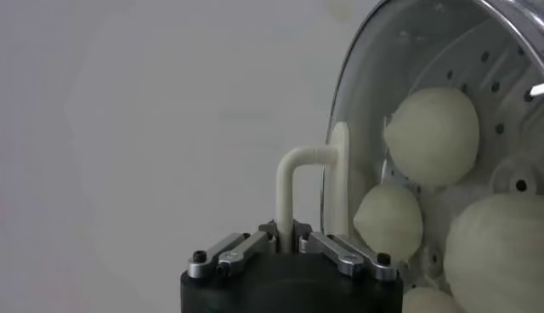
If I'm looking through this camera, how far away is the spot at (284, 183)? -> It's about 225 millimetres away.
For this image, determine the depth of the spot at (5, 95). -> Roughly 488 millimetres from the viewpoint.
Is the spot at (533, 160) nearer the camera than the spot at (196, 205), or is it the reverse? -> The spot at (533, 160), it seems.
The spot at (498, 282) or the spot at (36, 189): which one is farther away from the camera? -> Looks like the spot at (36, 189).
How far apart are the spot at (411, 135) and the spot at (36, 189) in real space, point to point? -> Just about 605 millimetres.
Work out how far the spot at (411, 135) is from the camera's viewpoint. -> Maybe 204 millimetres.
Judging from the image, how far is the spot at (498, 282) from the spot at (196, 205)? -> Close to 468 millimetres.
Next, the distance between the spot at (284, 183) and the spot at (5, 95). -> That's roughly 560 millimetres.
